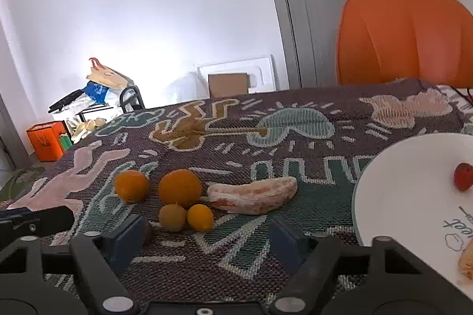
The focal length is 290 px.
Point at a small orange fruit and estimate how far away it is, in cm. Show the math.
Position in the image: (130, 184)
Edges: (114, 186), (149, 186)
Size in the image = 149 - 114 = 35 px
Actual size ≈ 3.8 cm
Depth = focal length * actual size / size in the image = 290 * 3.8 / 35 = 31.5 cm
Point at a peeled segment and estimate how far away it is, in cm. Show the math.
Position in the image: (256, 198)
Edges: (209, 201), (294, 193)
Size in the image = sqrt((294 - 209)^2 + (201 - 193)^2) = 85 px
Actual size ≈ 7.9 cm
Depth = focal length * actual size / size in the image = 290 * 7.9 / 85 = 27.0 cm
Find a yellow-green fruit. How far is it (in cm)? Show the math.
Position in the image: (171, 215)
Edges: (158, 217), (186, 217)
Size in the image = 186 - 158 = 28 px
Actual size ≈ 2.5 cm
Depth = focal length * actual size / size in the image = 290 * 2.5 / 28 = 25.9 cm
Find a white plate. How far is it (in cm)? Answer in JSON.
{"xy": [407, 198], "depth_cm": 19.6}
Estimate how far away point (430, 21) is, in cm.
52.7
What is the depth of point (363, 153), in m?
0.284
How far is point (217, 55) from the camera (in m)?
1.693
